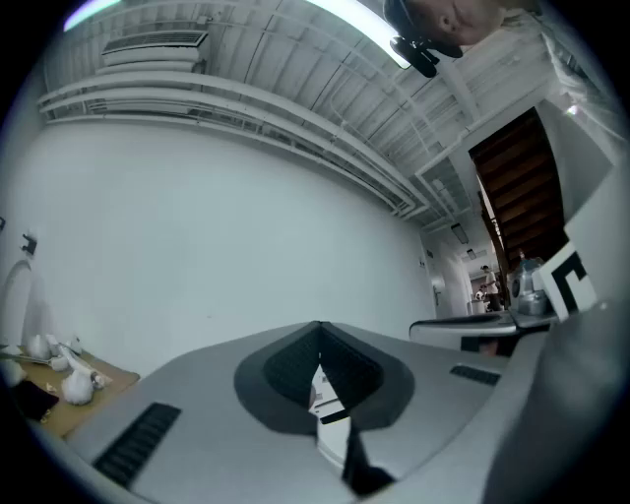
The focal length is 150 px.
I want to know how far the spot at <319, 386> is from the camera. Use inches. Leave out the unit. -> 26.3
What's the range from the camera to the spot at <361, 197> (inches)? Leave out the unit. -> 72.6
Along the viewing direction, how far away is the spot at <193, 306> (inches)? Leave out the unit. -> 24.2
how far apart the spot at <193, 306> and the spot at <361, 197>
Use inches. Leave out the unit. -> 78.7
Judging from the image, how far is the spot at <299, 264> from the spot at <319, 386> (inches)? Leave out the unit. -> 30.6
